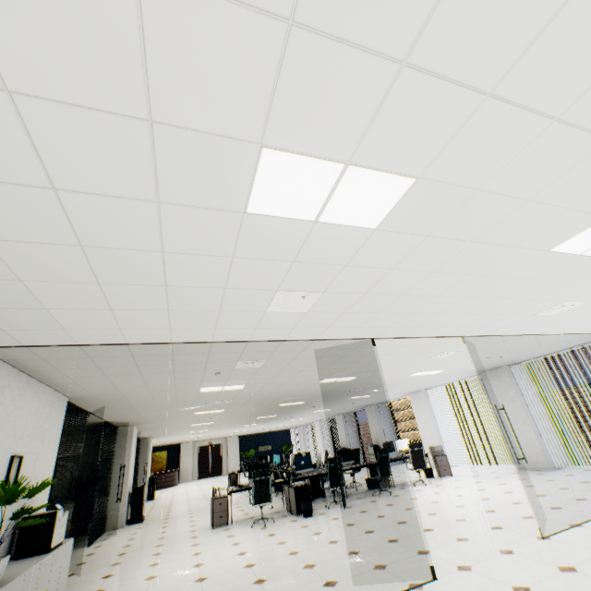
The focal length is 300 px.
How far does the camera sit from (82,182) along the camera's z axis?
154 cm

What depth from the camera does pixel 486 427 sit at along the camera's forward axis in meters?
74.9

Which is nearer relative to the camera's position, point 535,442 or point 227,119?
point 227,119

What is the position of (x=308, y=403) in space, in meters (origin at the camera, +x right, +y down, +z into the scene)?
(0.53, 4.29, 11.79)

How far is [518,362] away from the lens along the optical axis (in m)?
9.46

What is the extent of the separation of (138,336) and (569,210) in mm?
4327

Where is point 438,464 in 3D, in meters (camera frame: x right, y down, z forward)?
(4.78, 5.64, 9.89)

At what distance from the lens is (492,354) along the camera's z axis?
24.8 ft

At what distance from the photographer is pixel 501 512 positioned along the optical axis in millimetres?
5523

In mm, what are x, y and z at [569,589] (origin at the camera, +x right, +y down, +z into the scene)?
(2720, 2922, 2936)

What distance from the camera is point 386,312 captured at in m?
3.86

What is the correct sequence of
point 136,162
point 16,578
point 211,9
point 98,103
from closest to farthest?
point 211,9
point 98,103
point 136,162
point 16,578

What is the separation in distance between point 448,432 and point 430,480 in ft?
11.6

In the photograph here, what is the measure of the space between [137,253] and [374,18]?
6.22ft

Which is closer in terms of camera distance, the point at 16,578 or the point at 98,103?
the point at 98,103

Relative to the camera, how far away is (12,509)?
12.7 feet

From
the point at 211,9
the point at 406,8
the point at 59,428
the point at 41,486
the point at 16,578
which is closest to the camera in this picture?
the point at 211,9

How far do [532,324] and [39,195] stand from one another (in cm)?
696

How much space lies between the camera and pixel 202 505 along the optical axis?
11.4 m

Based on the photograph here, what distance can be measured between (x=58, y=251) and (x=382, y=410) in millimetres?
17058

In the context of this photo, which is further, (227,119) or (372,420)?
(372,420)

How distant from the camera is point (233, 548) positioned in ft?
18.9

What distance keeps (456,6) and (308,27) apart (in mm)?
554
